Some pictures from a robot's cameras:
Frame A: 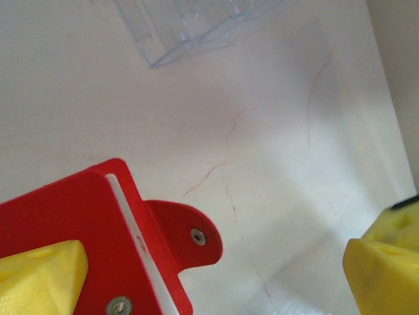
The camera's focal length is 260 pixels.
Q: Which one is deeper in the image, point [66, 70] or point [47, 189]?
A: point [66, 70]
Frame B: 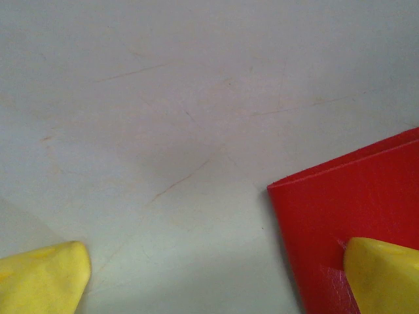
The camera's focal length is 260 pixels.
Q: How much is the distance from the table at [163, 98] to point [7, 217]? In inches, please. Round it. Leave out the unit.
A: 3
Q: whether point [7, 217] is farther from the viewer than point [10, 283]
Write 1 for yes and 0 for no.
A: 1
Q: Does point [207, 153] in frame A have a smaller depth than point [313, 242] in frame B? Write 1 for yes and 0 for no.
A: 0
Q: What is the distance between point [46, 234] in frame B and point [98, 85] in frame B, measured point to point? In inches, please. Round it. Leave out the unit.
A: 2
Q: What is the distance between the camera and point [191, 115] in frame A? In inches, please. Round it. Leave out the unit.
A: 7
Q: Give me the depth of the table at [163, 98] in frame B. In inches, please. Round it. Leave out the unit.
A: 4
